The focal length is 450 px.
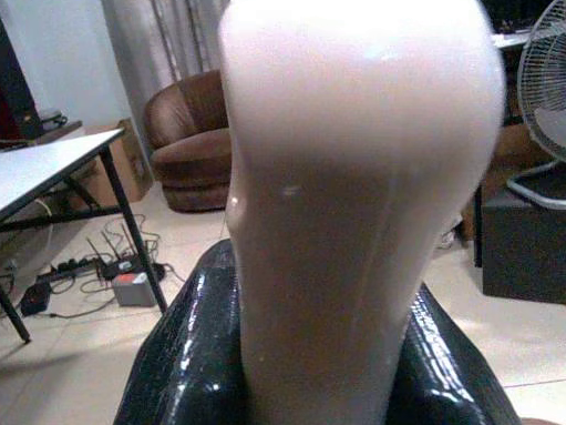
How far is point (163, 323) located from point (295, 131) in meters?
0.05

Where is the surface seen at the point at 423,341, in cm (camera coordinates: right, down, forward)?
(1.9, 1.7, 6.1)

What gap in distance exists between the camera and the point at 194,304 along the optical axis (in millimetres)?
65

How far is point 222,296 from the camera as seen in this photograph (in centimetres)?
6.4

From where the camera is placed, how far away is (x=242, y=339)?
0.06m

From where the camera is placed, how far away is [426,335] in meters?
0.06

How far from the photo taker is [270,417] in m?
0.06

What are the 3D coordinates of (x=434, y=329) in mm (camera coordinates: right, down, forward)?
(21, 16, 64)

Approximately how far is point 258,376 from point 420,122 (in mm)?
37

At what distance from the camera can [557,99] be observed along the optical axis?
99.7cm

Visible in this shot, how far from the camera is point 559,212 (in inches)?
41.73

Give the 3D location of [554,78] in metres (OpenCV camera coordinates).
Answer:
(0.579, -0.286, 0.990)

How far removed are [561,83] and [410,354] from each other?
3.714 feet

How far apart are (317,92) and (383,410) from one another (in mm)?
41

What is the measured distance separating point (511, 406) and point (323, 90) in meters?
0.05

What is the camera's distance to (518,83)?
99.7cm

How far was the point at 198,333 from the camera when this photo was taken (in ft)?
0.20

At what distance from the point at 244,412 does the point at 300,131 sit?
36 millimetres
